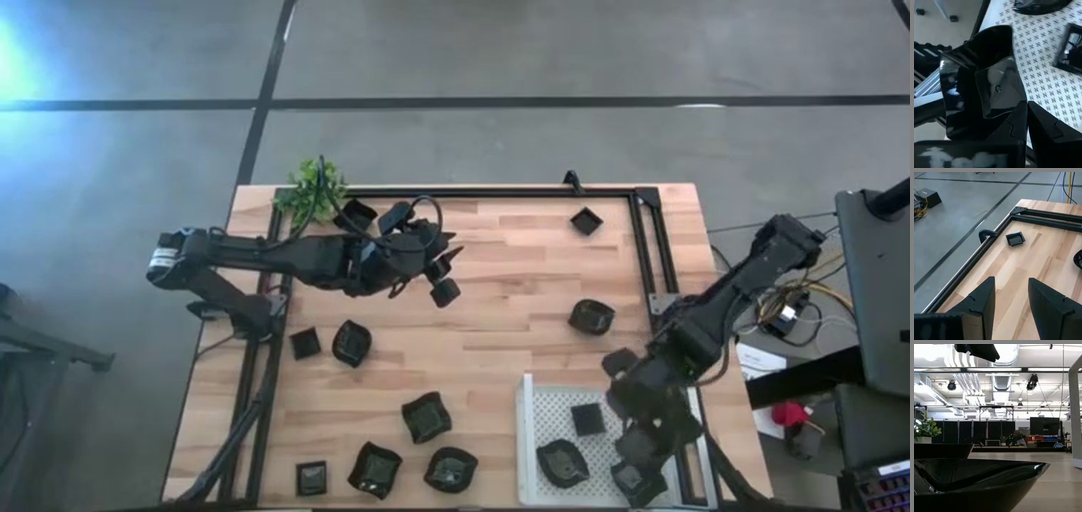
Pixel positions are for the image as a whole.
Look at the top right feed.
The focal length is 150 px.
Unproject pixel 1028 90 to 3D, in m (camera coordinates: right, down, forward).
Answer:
(0.051, 0.010, 0.249)

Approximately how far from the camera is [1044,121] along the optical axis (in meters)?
0.073

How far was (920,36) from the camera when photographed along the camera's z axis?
1.626 metres

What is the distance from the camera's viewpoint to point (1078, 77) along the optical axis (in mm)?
209

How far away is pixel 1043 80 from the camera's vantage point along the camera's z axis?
0.235 metres

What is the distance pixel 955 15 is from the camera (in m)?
1.389

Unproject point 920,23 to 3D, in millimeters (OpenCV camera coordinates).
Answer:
(-767, -598, 1602)

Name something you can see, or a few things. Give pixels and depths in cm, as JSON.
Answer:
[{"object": "shiny black square-sided dish", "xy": [981, 81], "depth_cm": 14.8}]

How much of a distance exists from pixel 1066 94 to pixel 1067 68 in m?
0.042

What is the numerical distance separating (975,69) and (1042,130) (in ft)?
0.318

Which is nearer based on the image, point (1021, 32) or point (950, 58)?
point (950, 58)

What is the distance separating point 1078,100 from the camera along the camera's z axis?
0.698 feet

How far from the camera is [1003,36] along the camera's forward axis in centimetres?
14.0

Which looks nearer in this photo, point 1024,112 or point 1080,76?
point 1024,112

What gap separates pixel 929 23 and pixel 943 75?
1620mm

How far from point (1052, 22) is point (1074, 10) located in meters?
0.033

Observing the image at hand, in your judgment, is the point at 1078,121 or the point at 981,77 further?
the point at 1078,121

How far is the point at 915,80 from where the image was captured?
35.8cm
